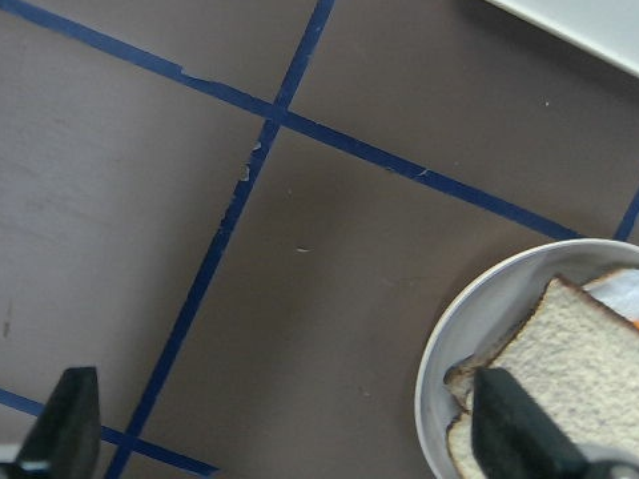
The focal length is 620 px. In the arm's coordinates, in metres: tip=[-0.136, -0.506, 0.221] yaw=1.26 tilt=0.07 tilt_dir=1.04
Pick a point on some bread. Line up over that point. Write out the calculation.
Bread: at (579, 358)
Spot straight below the gripper: (231, 206)
Gap right in the picture ≈ 0.213 m
Gap up in the picture ≈ -0.098 m
Picture right, in the arm's axes = (cos(yaw), sin(yaw)) = (cos(1.26), sin(1.26)) = (0.306, 0.952)
Picture up, in the arm's axes = (-sin(yaw), cos(yaw)) = (-0.952, 0.306)
Move = gap right × picture right + gap up × picture up = 0.213 × (0.306, 0.952) + (-0.098) × (-0.952, 0.306) = (0.158, 0.173) m
Goal = tip + move = (-0.136, -0.506) + (0.158, 0.173) = (0.022, -0.333) m
Distance to move = √(0.158² + 0.173²) = 0.234 m
Lined up before moving (within 0.02 m)? 0.234 ≥ 0.02, so no
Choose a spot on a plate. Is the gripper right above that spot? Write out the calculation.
Plate: at (499, 298)
Spot straight below the gripper: (231, 206)
Gap right in the picture ≈ 0.172 m
Gap up in the picture ≈ -0.065 m
Picture right, in the arm's axes = (cos(yaw), sin(yaw)) = (cos(1.26), sin(1.26)) = (0.306, 0.952)
Picture up, in the arm's axes = (-sin(yaw), cos(yaw)) = (-0.952, 0.306)
Move = gap right × picture right + gap up × picture up = 0.172 × (0.306, 0.952) + (-0.065) × (-0.952, 0.306) = (0.115, 0.144) m
Goal = tip + move = (-0.136, -0.506) + (0.115, 0.144) = (-0.021, -0.362) m
Distance to move = √(0.115² + 0.144²) = 0.184 m
Lined up (within 0.02 m)? 0.184 ≥ 0.02, so no
